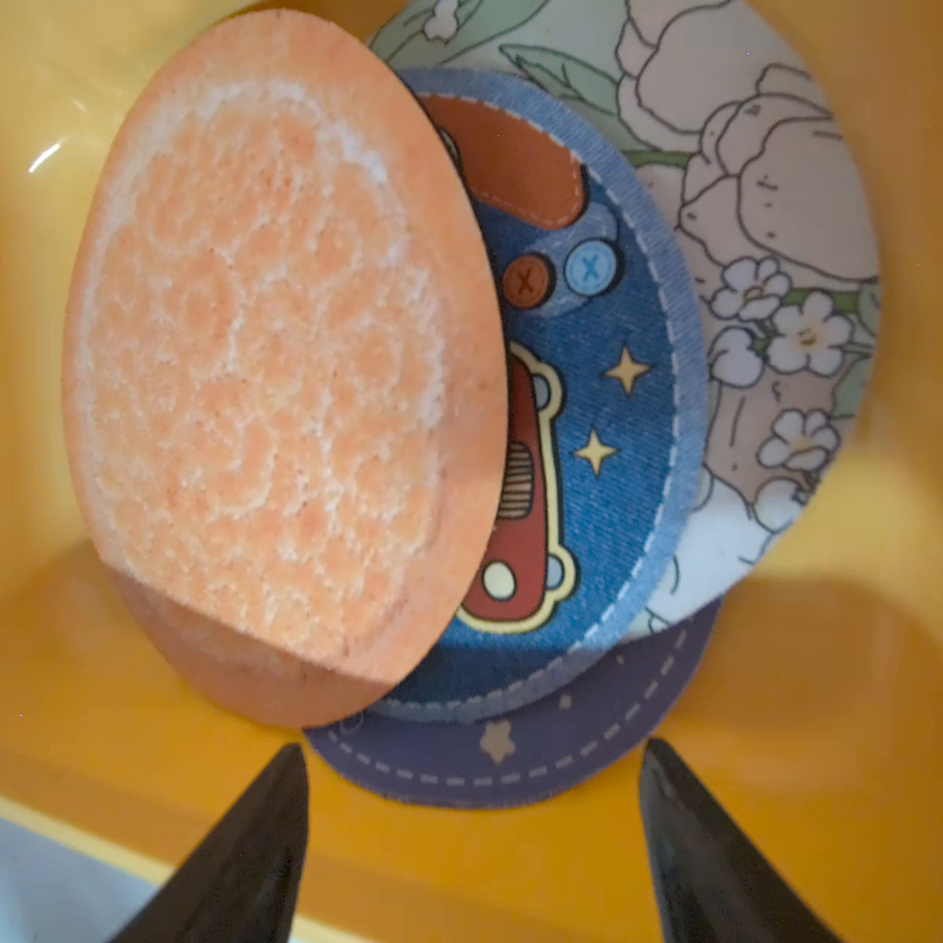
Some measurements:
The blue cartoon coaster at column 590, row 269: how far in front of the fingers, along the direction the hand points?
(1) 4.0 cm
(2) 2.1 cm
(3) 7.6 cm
(3)
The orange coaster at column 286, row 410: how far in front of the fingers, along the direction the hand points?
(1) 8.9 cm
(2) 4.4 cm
(1)
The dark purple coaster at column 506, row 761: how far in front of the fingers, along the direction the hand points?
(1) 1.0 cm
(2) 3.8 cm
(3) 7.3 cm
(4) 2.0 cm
(2)
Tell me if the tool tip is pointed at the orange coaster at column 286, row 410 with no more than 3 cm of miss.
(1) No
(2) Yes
(1)
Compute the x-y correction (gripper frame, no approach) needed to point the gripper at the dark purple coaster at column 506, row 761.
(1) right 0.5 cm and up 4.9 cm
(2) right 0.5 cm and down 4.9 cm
(2)
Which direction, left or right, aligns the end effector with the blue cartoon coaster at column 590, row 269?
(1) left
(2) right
(2)
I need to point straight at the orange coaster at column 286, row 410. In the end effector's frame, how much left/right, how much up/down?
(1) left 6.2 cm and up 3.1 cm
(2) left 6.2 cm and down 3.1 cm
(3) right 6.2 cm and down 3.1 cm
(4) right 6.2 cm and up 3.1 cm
(1)
